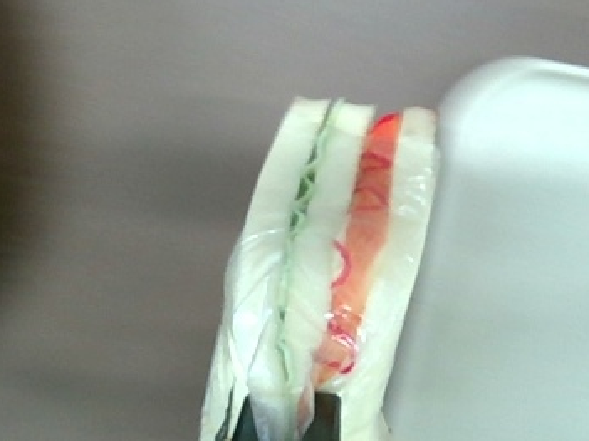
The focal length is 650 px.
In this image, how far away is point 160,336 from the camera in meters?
0.287

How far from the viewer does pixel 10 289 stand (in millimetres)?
288

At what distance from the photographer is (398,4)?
246 millimetres

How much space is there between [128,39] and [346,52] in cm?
8.5

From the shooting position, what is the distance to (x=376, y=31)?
0.817ft

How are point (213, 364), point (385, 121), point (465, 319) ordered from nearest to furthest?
point (213, 364) < point (385, 121) < point (465, 319)

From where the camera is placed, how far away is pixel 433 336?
0.273m

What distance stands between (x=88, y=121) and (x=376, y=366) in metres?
0.168

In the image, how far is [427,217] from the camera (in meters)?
0.175

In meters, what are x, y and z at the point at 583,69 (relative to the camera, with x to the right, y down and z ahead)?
(0.111, -0.058, 0.241)

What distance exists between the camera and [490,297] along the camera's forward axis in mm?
267

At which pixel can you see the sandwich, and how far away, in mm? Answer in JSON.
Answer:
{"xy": [338, 260], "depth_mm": 163}

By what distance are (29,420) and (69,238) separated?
0.090m

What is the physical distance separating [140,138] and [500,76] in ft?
0.475

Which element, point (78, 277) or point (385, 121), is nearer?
point (385, 121)

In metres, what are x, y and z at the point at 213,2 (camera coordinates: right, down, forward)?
(-0.031, -0.084, 0.253)

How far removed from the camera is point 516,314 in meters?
0.267
